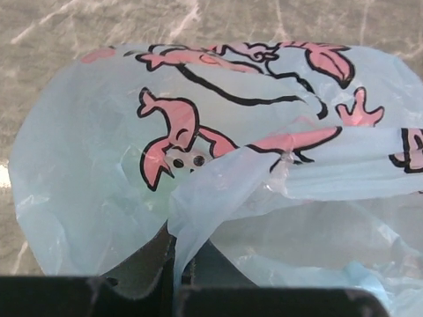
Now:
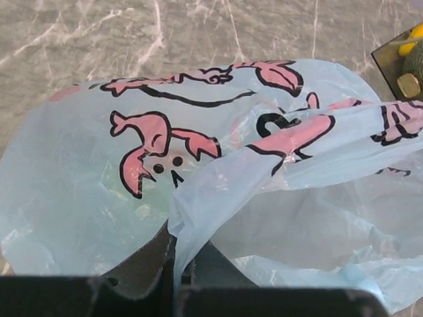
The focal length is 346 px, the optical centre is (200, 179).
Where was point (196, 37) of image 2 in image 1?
[234, 9]
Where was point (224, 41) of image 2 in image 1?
[264, 15]
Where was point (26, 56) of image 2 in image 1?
[52, 26]
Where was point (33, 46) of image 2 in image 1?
[59, 14]
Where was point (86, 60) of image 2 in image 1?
[115, 31]
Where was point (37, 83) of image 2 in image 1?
[62, 55]
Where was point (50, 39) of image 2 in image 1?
[78, 7]
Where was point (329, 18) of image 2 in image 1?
out of view
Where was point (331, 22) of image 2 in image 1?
out of view
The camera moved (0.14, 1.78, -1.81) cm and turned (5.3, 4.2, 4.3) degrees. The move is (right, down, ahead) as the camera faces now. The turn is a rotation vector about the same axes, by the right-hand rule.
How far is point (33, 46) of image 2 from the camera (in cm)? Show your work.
Match in image 1: (59, 14)
Lens distortion: small
Corrected for the turn = (59, 14) rotated by (-5.3, -4.2, -4.3) degrees = (24, 59)
Disparity in y = 59 - 46 = 13 px
Pixels from centre = 59 - 179 = -120 px
Depth = (focal length * move down - pixels from centre * move ahead) / disparity = (346 * 1.78 - (-120) * (-1.81)) / 13 = (615.88 - 217.2) / 13 = 398.68 / 13 = 30.7 cm
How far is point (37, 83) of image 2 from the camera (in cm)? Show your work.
Match in image 1: (62, 55)
Lens distortion: small
Corrected for the turn = (62, 55) rotated by (-5.3, -4.2, -4.3) degrees = (28, 98)
Disparity in y = 98 - 83 = 15 px
Pixels from centre = 98 - 179 = -81 px
Depth = (focal length * move down - pixels from centre * move ahead) / disparity = (346 * 1.78 - (-81) * (-1.81)) / 15 = (615.88 - 146.61) / 15 = 469.27 / 15 = 31.3 cm
